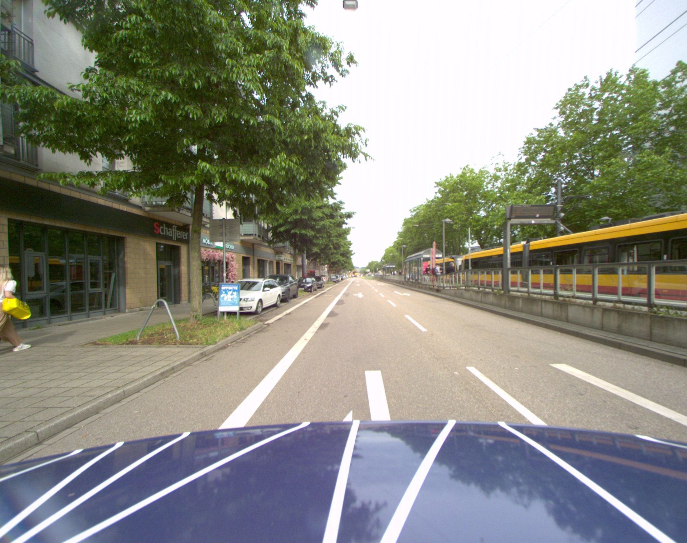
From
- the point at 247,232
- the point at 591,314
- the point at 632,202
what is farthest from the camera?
the point at 632,202

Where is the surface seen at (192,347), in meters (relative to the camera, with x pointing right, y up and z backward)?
(-3.51, -1.77, -6.75)

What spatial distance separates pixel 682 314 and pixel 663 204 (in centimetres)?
3152

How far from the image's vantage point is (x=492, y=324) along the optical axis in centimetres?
862

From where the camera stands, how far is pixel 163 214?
40.5 ft

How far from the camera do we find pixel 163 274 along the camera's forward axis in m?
15.6

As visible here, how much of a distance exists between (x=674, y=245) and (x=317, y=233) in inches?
726

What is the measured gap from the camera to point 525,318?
8.41 m

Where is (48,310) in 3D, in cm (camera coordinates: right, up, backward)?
(-892, -119, -905)

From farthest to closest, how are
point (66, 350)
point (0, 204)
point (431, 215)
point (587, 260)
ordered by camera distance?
1. point (431, 215)
2. point (587, 260)
3. point (0, 204)
4. point (66, 350)

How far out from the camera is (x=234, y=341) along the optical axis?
7406 millimetres

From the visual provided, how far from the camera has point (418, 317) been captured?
412 inches

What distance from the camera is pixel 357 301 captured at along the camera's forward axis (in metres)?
17.5

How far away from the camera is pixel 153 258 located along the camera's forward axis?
507 inches

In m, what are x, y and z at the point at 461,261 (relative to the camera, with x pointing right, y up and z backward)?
(14.55, 1.21, -34.09)

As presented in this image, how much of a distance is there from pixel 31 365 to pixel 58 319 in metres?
4.97

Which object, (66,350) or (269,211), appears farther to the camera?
(269,211)

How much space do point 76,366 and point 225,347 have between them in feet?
8.28

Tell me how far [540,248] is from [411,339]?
14.5m

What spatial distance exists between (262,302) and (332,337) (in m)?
5.47

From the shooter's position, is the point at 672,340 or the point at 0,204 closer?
the point at 672,340

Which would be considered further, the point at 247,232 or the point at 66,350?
the point at 247,232

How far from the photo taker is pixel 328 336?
788 centimetres
